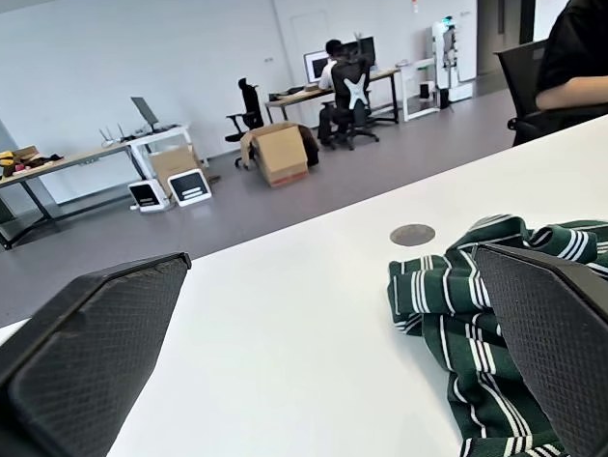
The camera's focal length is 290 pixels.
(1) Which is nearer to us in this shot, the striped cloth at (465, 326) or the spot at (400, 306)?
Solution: The striped cloth at (465, 326).
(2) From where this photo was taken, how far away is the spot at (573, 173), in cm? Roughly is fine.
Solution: Roughly 43cm.
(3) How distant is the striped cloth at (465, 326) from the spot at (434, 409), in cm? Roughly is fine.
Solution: Roughly 7cm.
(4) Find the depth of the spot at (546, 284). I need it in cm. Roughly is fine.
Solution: Roughly 7cm.
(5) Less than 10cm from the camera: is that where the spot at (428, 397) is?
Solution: No.
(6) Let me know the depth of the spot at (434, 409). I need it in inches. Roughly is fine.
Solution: Roughly 8in.
